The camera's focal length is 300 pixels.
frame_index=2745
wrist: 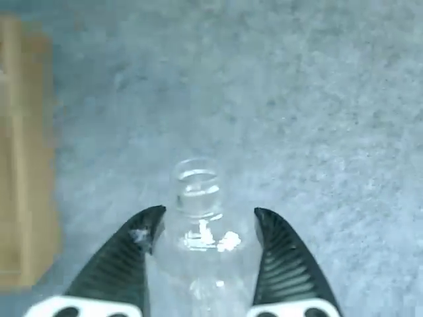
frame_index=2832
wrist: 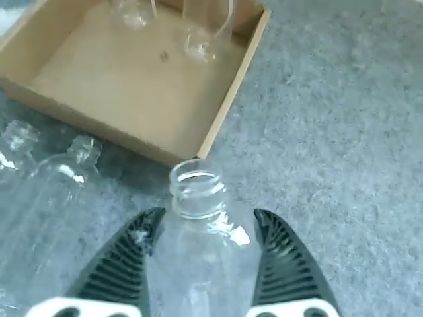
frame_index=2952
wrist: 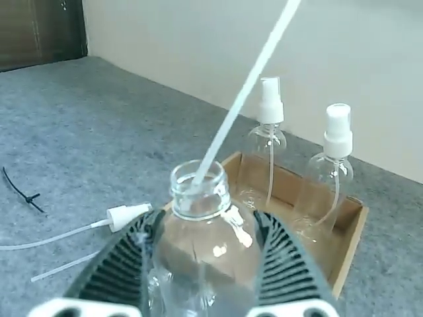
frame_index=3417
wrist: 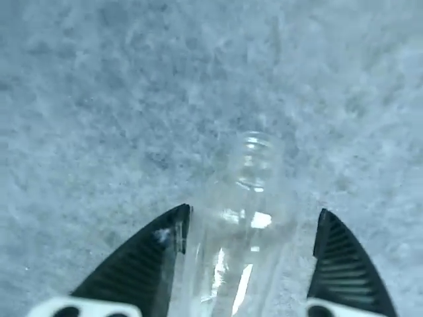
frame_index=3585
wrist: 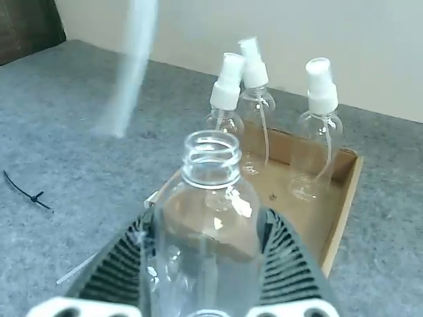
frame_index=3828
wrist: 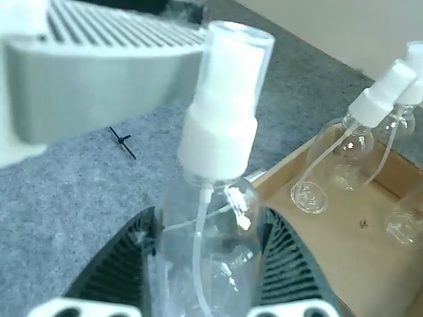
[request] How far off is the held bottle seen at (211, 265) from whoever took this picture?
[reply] 10.0 cm from the camera.
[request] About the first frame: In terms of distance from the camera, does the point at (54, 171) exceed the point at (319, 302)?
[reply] Yes.
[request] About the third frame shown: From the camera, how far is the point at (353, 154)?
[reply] About 45.9 cm.
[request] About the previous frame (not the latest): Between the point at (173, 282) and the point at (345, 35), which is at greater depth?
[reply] Looks like the point at (345, 35).
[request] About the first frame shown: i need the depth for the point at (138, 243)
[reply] Looks like 10.1 cm.
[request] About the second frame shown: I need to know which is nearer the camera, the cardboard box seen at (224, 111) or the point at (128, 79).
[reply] Looks like the cardboard box seen at (224, 111).
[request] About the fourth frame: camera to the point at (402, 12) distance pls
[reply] 10.2 cm or so.
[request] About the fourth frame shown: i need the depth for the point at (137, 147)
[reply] About 13.0 cm.
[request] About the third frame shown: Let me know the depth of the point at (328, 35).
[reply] 41.3 cm or so.
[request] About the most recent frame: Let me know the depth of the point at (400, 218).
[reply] It's 28.2 cm away.
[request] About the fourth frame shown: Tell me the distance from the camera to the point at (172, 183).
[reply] The point at (172, 183) sits about 13.7 cm away.
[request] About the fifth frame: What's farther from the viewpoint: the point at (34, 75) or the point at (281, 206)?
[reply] The point at (34, 75), by depth.
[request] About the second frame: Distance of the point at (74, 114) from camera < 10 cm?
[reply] No.
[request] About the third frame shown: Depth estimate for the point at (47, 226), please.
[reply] About 28.5 cm from the camera.
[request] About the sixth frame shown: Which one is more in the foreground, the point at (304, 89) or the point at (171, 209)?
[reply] That's the point at (171, 209).
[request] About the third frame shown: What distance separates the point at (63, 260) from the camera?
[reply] That's 25.7 cm.
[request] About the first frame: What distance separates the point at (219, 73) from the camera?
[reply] About 19.8 cm from the camera.
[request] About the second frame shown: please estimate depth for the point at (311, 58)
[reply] It's roughly 29.1 cm from the lens.
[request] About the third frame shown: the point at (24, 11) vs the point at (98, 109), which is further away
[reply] That's the point at (24, 11).
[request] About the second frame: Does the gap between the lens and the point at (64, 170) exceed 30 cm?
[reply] No.
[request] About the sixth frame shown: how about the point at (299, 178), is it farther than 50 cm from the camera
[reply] No.
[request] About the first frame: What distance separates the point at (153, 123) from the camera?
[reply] The camera is 20.1 cm from the point at (153, 123).
